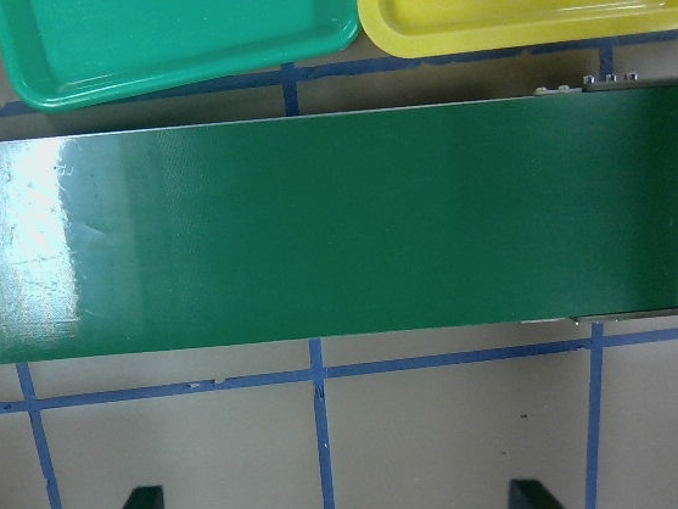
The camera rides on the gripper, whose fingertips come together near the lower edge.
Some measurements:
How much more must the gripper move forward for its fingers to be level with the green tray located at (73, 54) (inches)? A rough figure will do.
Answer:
approx. 11 in
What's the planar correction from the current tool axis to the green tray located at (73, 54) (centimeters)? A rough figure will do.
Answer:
17 cm to the left, 20 cm up
